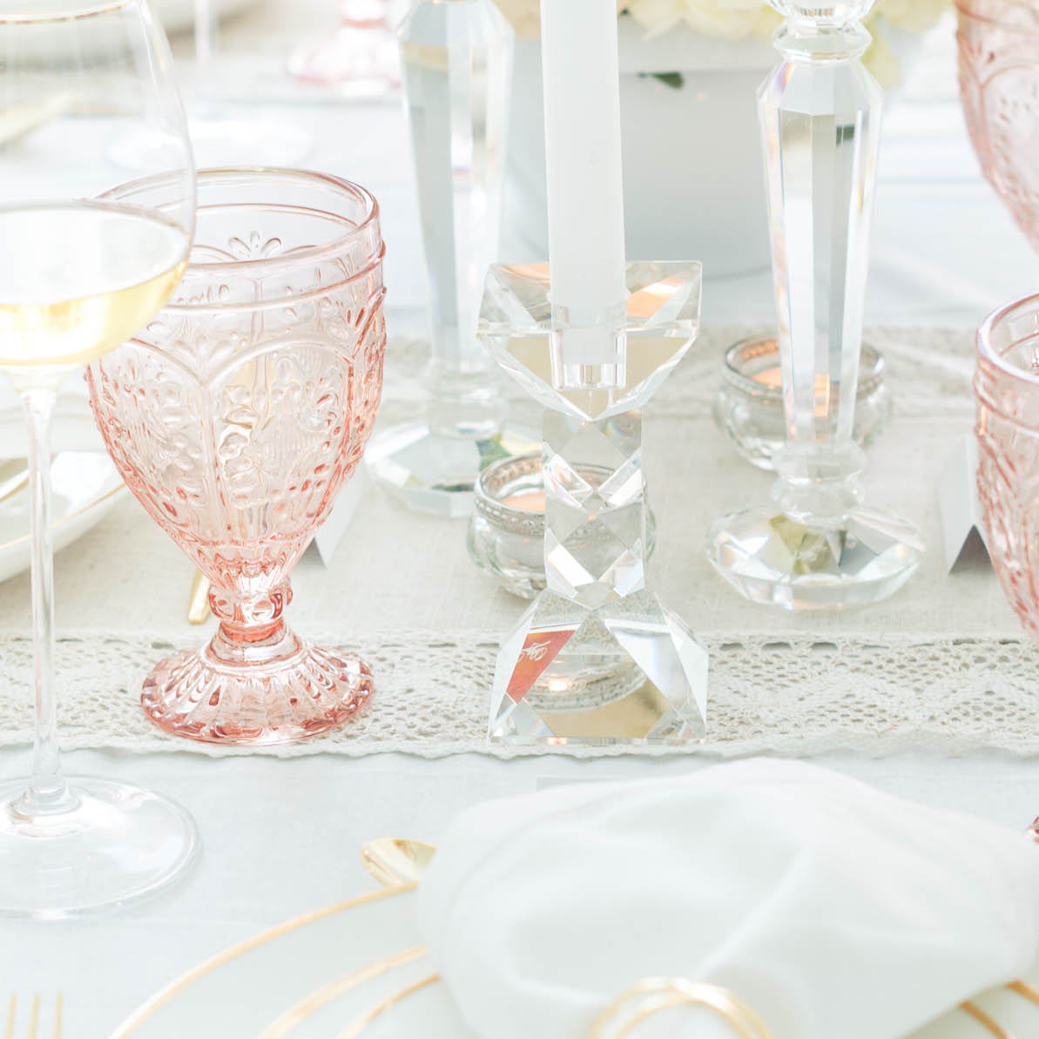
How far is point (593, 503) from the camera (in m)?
1.238
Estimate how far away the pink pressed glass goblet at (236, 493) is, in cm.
123.7
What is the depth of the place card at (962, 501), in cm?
134.9
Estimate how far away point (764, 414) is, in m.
1.417
